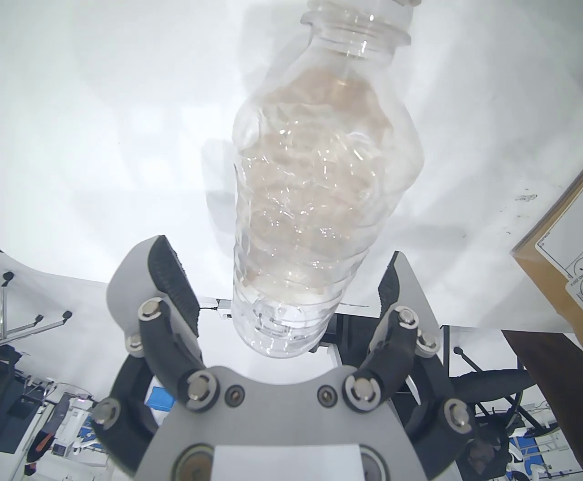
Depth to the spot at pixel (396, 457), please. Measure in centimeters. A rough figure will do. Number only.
5
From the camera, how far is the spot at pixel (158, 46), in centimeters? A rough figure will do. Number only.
9
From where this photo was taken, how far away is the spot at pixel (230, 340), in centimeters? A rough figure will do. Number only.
154
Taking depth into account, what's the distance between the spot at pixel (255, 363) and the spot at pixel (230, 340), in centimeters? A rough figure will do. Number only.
30
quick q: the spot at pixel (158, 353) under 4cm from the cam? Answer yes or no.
No.
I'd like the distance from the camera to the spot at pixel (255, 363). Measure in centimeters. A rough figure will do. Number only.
166
